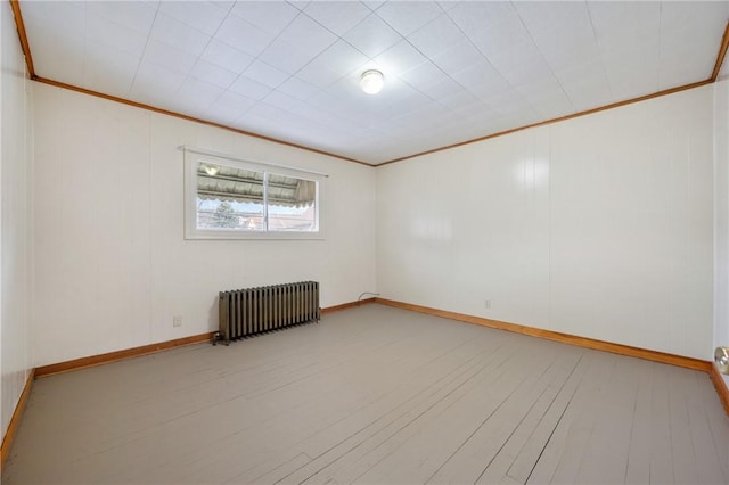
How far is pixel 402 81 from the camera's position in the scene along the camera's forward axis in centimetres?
264

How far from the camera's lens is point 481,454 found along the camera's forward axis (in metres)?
1.64

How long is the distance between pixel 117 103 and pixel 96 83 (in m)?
0.28

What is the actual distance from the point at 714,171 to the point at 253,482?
418 centimetres

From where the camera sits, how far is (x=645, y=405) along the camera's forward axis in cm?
213

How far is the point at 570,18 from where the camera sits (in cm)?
191

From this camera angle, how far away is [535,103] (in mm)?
3090

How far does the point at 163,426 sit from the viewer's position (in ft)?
6.20

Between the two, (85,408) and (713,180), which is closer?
(85,408)

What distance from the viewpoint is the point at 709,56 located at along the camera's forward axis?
2305 millimetres

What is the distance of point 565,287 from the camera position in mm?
3455

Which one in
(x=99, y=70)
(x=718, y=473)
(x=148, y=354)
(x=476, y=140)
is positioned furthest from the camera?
(x=476, y=140)

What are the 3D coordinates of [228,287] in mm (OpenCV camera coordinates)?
(-1710, 565, 3748)

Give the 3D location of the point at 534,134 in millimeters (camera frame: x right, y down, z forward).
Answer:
(2103, -1329, 3684)

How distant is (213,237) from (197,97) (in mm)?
1534

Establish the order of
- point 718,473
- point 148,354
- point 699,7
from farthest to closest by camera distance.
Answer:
point 148,354 > point 699,7 > point 718,473

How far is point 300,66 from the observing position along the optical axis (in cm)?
242

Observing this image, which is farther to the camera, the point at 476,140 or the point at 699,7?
the point at 476,140

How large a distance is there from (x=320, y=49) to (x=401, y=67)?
66 cm

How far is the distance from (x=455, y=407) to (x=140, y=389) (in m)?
2.41

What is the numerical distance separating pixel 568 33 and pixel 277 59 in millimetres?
2097

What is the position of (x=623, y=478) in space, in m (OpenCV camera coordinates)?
(1.29, 1.18, 1.49)

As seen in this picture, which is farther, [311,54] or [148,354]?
[148,354]
